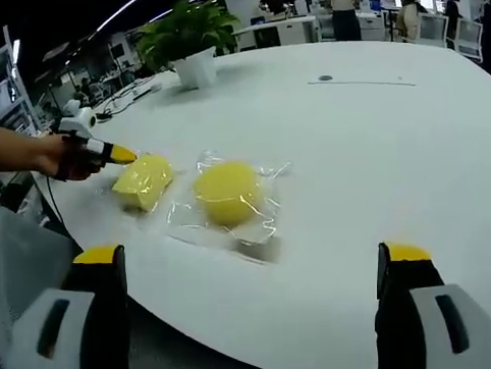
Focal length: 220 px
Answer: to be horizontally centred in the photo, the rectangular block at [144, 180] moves right.
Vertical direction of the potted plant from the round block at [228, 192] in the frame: up
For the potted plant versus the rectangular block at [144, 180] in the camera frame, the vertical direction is up.
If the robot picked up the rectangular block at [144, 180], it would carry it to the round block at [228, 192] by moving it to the right in the frame.
